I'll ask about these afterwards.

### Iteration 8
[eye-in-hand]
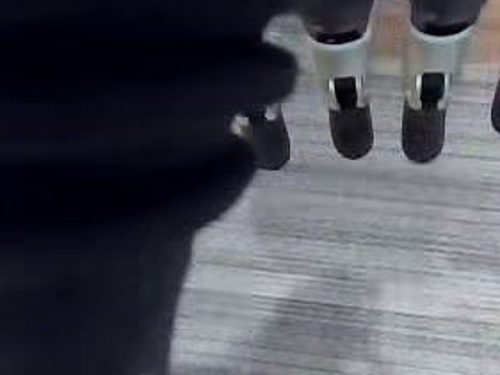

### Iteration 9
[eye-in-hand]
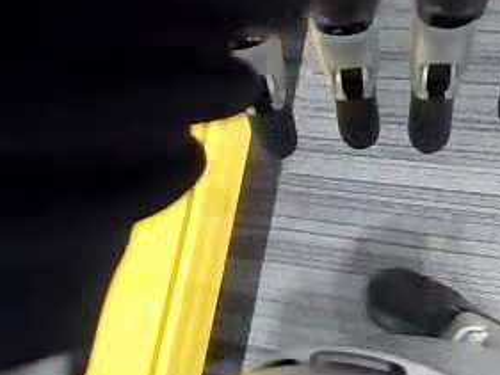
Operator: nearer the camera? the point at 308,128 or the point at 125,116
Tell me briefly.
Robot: Should be the point at 125,116.
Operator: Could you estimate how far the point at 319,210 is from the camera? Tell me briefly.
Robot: Somewhere near 621 millimetres.
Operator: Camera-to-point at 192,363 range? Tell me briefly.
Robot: About 526 millimetres from the camera.
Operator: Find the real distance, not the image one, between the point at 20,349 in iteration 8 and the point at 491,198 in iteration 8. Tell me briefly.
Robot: Somewhere around 572 millimetres.
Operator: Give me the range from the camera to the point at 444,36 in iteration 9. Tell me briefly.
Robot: Looks like 129 millimetres.
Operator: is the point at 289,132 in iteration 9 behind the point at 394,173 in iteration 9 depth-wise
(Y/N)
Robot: N
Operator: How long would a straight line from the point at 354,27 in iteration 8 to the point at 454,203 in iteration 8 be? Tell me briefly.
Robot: About 478 millimetres apart.
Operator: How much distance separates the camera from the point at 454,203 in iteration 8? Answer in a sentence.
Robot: It's about 579 millimetres away.
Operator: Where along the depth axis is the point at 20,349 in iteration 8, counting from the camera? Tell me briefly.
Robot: Around 80 millimetres.
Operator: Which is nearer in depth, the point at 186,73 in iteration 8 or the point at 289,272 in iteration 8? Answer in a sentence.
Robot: It looks like the point at 186,73 in iteration 8 is nearer.
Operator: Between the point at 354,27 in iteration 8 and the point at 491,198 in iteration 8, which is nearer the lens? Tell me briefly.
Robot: The point at 354,27 in iteration 8.
